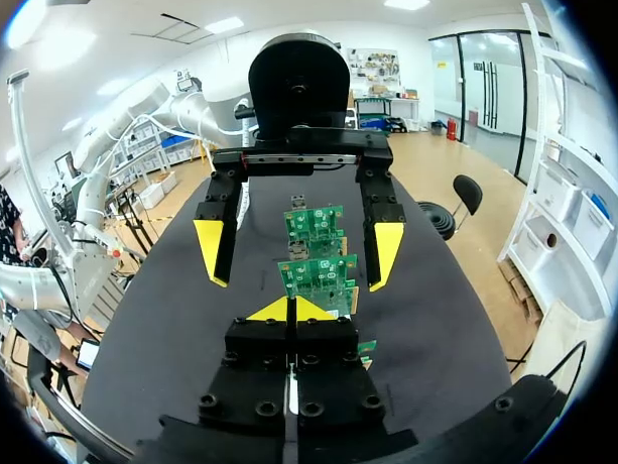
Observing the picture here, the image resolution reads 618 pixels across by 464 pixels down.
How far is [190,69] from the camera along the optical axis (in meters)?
2.69

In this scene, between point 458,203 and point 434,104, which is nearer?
point 458,203

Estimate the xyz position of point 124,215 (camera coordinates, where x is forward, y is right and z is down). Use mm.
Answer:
(1228, -1475, -113)

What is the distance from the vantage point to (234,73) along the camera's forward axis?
0.23 metres

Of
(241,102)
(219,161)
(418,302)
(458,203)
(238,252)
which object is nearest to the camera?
(219,161)

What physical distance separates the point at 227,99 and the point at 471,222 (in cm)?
189.4

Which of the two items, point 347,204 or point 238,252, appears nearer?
point 238,252

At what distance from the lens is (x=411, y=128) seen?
138.67 inches

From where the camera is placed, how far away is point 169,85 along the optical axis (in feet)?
9.21

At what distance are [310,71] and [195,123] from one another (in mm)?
361

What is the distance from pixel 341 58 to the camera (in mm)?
96

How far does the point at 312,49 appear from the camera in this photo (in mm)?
91

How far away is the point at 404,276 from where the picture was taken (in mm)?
316

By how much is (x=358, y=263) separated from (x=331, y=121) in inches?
10.19

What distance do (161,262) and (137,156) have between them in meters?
3.25

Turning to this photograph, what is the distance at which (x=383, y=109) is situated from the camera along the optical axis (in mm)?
3323

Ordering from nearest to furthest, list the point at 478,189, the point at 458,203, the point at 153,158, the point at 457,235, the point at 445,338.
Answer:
the point at 445,338, the point at 478,189, the point at 457,235, the point at 458,203, the point at 153,158

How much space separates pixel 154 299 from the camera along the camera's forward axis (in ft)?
1.05

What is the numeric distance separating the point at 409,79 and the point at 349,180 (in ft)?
13.79

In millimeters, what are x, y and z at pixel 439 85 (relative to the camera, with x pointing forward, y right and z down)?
(3021, 2776, -3004)

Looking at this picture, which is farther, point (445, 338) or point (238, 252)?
point (238, 252)

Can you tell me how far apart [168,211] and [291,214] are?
8.906 feet

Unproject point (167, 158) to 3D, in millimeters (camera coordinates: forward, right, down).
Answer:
(3853, -3197, -1636)
